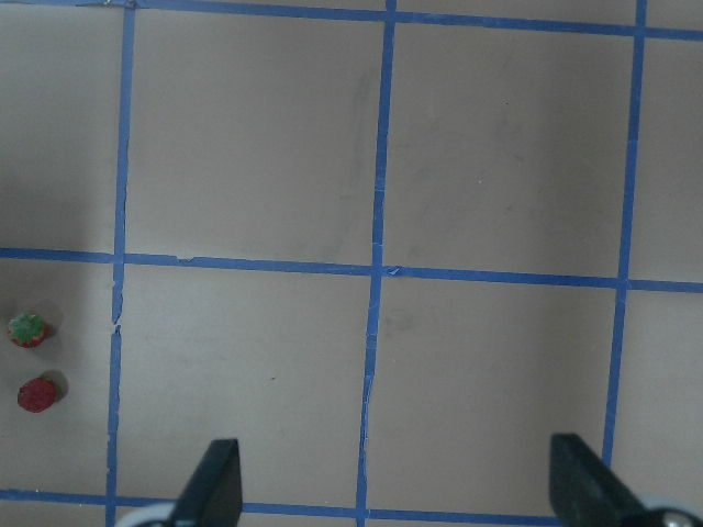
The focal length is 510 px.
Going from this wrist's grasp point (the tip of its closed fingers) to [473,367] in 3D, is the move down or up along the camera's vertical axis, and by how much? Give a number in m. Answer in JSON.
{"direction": "down", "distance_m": 0.041}

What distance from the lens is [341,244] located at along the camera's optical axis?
487 millimetres

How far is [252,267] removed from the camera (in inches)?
19.17

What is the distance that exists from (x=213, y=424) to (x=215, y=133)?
27.9 centimetres

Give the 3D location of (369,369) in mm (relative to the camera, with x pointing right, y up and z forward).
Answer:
(16, -101, 493)

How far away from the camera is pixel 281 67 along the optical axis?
478 millimetres

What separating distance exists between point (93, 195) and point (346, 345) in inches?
10.97

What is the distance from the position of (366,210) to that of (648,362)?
0.313 m

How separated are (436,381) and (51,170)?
1.374 feet

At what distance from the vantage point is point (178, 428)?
1.620ft

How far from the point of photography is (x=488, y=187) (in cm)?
48.6

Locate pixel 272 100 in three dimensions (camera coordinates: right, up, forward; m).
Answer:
(-0.075, 0.156, 0.480)

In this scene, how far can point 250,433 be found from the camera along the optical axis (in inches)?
19.48

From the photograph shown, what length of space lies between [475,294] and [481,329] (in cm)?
3.5

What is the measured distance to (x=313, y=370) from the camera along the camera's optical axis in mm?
493

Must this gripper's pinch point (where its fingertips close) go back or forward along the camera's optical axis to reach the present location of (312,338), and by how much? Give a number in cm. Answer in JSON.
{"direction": "forward", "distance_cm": 33.1}

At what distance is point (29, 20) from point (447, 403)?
21.17 inches

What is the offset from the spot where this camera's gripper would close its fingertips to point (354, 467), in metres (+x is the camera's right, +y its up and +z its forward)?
(-0.011, -0.139, 0.337)

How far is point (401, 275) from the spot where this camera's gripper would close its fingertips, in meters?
0.335

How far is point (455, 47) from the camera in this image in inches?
18.87

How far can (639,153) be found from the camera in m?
0.486

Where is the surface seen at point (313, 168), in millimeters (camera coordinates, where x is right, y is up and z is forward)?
(-37, 92, 483)
